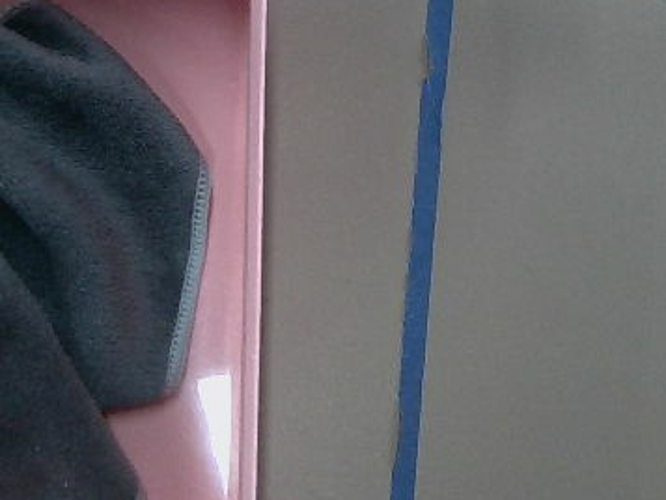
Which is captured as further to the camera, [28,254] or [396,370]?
[396,370]

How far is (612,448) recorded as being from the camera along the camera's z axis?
0.374 metres

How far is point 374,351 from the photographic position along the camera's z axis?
0.364m

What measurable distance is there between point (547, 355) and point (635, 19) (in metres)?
0.144

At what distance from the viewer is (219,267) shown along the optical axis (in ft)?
1.165

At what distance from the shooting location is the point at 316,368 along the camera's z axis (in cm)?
36.5

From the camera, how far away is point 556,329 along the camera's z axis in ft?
1.197

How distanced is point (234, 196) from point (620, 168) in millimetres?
160

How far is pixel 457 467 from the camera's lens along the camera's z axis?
373 millimetres

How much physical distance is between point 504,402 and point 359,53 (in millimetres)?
159

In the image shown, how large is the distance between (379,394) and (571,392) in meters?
0.082

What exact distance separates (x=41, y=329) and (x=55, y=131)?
75 millimetres

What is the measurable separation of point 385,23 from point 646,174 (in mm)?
126

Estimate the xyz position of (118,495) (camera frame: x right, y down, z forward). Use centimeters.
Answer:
(-8.7, 9.9, 35.8)

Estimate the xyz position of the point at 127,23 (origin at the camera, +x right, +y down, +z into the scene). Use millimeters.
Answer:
(-80, -89, 336)

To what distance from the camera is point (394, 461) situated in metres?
0.372

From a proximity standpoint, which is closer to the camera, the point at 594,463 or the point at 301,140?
the point at 301,140

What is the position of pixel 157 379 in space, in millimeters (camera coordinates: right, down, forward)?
(-70, 52, 351)

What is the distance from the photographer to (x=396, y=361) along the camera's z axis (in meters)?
0.365

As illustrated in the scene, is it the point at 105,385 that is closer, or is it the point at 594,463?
the point at 105,385

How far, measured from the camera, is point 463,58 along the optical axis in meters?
0.345
